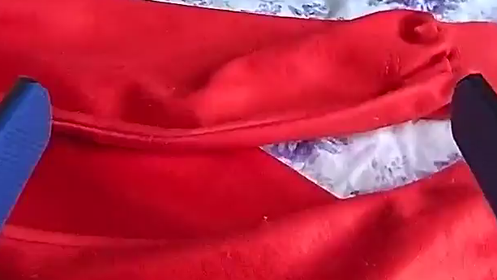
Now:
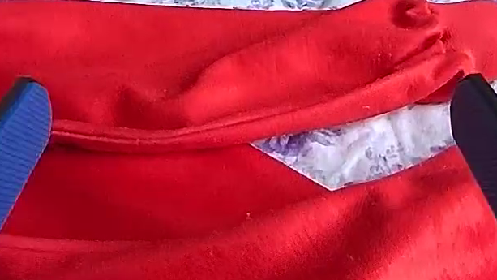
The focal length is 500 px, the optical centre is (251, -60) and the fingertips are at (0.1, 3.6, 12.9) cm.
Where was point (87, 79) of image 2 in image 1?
[95, 71]
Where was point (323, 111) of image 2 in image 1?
[335, 120]
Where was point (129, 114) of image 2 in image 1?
[138, 110]
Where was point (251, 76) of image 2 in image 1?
[262, 80]
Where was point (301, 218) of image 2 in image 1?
[316, 224]
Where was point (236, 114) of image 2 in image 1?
[247, 117]
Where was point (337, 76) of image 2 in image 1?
[346, 86]
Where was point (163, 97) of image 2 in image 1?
[172, 95]
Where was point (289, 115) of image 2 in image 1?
[300, 122]
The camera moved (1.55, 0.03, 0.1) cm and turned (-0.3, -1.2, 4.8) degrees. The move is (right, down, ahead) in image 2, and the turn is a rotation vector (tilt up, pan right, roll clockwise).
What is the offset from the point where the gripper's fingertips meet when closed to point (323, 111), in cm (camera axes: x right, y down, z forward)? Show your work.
Match in image 1: (335, 120)
Lens distortion: significant, but it mostly cancels in the depth
With the camera's turn undone = (335, 120) rotated by (0.3, 1.2, -4.8) degrees = (360, 110)
Shift in x = 360 - 323 = 37 px
Pixels from centre = 360 - 251 = 109 px
Depth = (focal length * move right - pixels from centre * move ahead) / shift = (500 * 1.55 - 109 * 0.1) / 37 = (775 - 10.9) / 37 = 764.1 / 37 = 20.7 cm
Right of the camera ≈ 3.1 cm
Down from the camera ≈ 7.4 cm
Offset = (right, down, depth) - fingertips = (3.1, 7.4, 20.7) - (0.1, 3.6, 12.9) = (3.0, 3.8, 7.8) cm
Is that point where the fingertips would close? no
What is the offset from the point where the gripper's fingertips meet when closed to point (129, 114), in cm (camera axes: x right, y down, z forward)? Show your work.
Match in image 1: (138, 110)
Lens distortion: significant, but it mostly cancels in the depth
With the camera's turn undone = (138, 110) rotated by (0.3, 1.2, -4.8) degrees = (164, 115)
Shift in x = 164 - 129 = 35 px
Pixels from centre = 164 - 251 = -87 px
Depth = (focal length * move right - pixels from centre * move ahead) / shift = (500 * 1.55 - (-87) * 0.1) / 35 = (775 - (-8.7)) / 35 = 783.7 / 35 = 22.4 cm
Right of the camera ≈ -5.9 cm
Down from the camera ≈ 8.4 cm
Offset = (right, down, depth) - fingertips = (-5.9, 8.4, 22.4) - (0.1, 3.6, 12.9) = (-6.0, 4.8, 9.5) cm
Is that point where the fingertips would close? no
